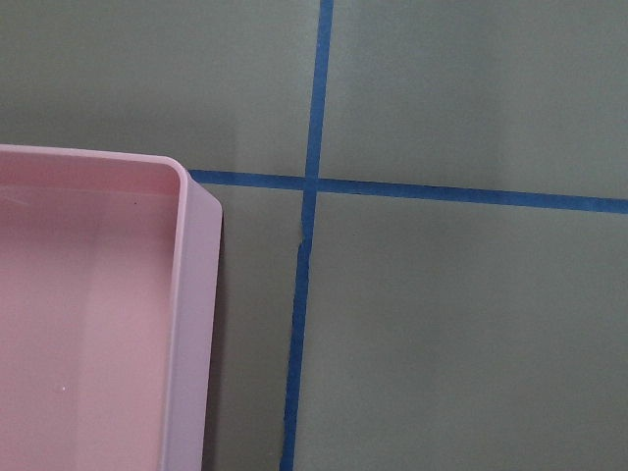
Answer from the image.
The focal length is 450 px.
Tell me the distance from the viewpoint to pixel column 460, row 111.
13.4 inches.
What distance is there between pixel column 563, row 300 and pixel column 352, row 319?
6.1 inches.
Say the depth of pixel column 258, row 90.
13.8 inches.
